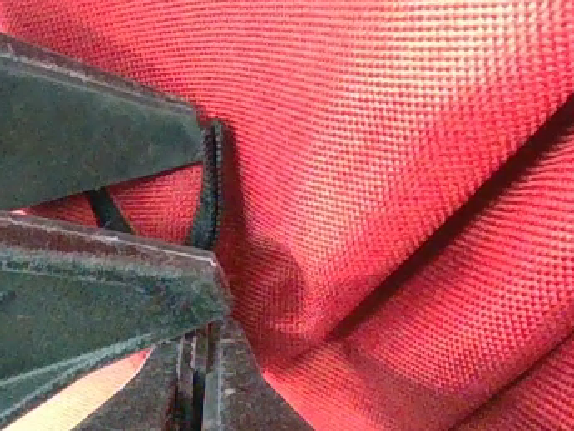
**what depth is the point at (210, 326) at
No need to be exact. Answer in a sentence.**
In this image, the depth of the point at (210, 326) is roughly 13 centimeters.

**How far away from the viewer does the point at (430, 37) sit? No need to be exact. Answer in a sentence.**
The point at (430, 37) lies at roughly 9 centimeters from the camera.

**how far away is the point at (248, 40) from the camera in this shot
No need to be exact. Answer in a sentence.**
Relative to the camera, the point at (248, 40) sits at a depth of 12 centimeters.

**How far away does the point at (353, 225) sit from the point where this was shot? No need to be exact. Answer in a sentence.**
The picture puts the point at (353, 225) at a depth of 11 centimeters.

